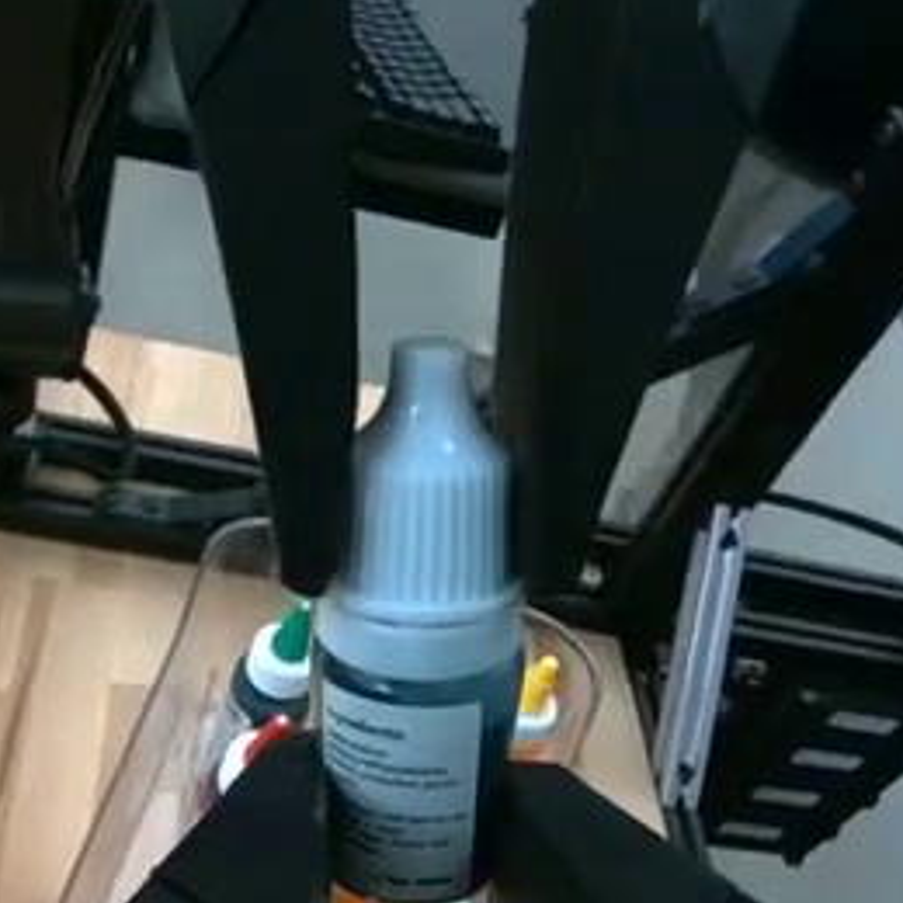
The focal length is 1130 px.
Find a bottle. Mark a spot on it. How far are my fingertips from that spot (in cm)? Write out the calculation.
Where the fingertips would meet: at (423, 794), depth ≈ 11.0 cm
Bottle: at (421, 623), depth ≈ 8.5 cm
Ahead = object depth - fingertip depth = 8.5 - 11.0 = -2.5 cm
Right of the fingertips ≈ -0.2 cm
Down from the fingertips ≈ -1.7 cm
Distance = √(ahead² + right² + down²) = √((-2.5)² + (-0.2)² + (-1.7)²) = 3.0 cm
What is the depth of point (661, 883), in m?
0.075
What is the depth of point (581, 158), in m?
0.076
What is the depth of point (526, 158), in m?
0.080
